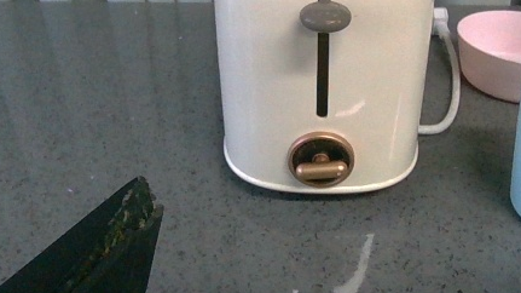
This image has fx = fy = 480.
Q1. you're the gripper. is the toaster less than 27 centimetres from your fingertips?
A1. Yes

